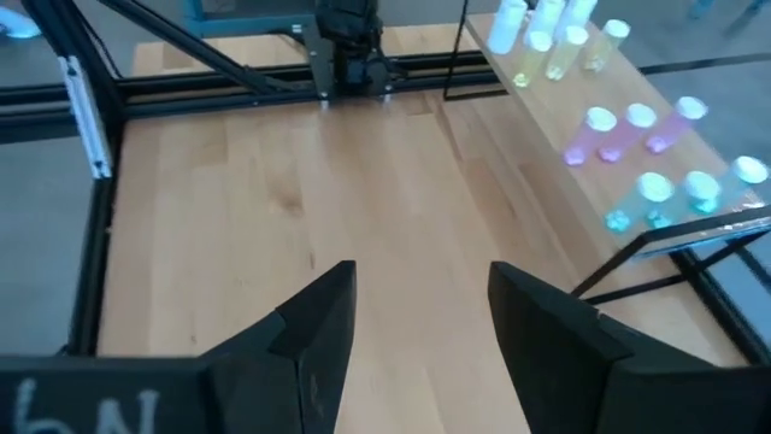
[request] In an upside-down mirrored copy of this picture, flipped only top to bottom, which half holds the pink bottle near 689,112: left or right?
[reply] Right
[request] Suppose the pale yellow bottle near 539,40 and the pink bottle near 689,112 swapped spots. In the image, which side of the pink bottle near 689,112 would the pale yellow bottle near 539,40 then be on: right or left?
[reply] Right
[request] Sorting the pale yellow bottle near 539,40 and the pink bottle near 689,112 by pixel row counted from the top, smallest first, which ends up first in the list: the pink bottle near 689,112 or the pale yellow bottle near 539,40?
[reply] The pale yellow bottle
